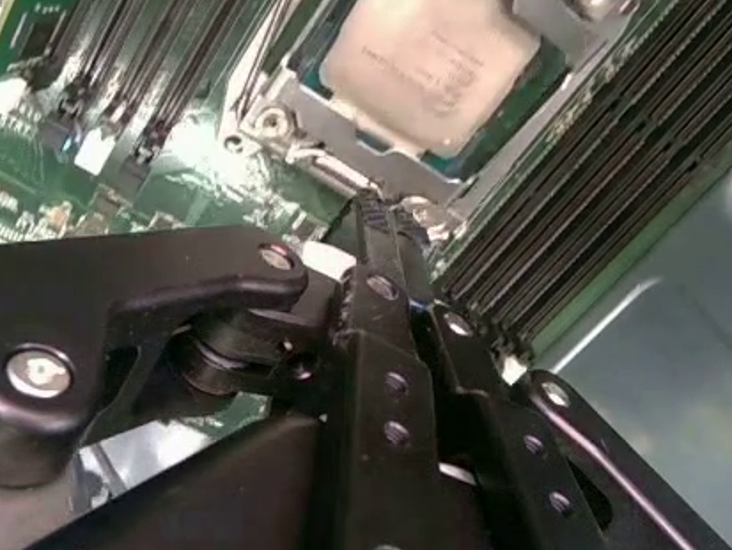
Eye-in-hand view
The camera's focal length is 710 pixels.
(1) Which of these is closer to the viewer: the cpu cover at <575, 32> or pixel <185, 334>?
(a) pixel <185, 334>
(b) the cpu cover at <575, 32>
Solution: a
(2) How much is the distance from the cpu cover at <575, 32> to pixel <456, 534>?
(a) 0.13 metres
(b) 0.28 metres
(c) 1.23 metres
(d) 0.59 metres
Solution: a
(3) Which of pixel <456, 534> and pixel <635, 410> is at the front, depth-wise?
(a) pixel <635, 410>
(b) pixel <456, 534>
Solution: b
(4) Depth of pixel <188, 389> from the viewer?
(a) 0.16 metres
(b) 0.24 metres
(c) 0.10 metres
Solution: c
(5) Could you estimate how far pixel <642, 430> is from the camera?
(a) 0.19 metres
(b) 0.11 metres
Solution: a
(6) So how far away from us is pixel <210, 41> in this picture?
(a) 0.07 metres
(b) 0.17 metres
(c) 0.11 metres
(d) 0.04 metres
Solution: b
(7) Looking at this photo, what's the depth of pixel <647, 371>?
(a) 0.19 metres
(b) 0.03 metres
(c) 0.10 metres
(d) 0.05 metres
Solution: a
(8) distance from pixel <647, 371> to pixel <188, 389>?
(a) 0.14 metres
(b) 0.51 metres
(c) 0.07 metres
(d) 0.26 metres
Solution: a
